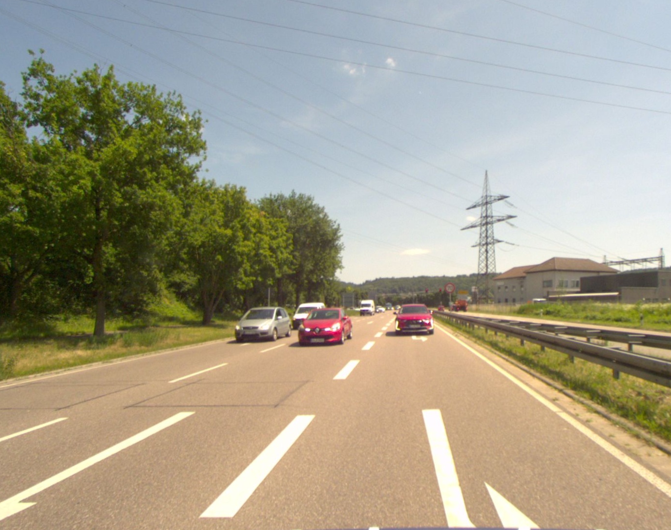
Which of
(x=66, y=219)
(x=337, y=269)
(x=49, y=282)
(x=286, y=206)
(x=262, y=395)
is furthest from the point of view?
(x=337, y=269)

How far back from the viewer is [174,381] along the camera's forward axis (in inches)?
412

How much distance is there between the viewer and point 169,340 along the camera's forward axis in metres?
20.2

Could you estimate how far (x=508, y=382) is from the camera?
843 cm

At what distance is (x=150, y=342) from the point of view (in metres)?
17.2

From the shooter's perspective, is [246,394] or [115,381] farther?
[115,381]

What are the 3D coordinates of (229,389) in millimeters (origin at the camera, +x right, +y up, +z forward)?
(-2142, -2579, 9192)

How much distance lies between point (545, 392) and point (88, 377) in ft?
36.0

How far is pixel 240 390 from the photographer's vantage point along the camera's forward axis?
8979 mm

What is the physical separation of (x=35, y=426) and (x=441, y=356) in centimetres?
968

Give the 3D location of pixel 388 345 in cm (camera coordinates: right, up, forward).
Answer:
(212, -312, 1677)

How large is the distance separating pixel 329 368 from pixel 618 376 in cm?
703

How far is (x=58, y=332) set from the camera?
24.7m

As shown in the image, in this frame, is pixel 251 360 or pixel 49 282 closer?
pixel 251 360

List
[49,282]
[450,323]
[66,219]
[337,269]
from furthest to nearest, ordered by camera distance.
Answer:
1. [337,269]
2. [49,282]
3. [450,323]
4. [66,219]

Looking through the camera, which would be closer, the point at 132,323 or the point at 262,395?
the point at 262,395

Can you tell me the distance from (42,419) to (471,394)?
23.2 feet

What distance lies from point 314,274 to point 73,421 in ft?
185

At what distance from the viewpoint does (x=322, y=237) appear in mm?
47565

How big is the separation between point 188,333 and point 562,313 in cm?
3910

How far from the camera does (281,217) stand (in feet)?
152

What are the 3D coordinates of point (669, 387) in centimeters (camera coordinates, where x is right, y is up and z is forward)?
(390, -142, 474)

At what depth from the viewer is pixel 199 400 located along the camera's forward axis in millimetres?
8202
